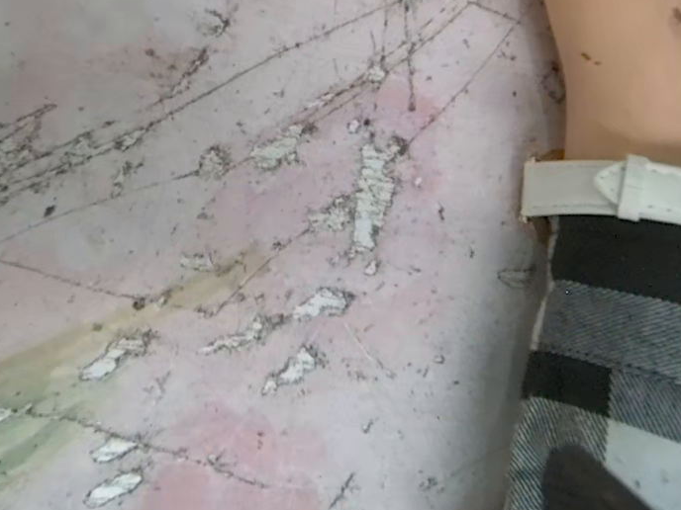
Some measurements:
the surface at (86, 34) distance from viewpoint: 6 inches.
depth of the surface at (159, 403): 7 inches.
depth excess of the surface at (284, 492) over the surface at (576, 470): 4 inches.
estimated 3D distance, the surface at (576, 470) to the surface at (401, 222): 5 inches.
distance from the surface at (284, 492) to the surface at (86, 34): 5 inches.
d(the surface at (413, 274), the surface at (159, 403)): 3 inches.
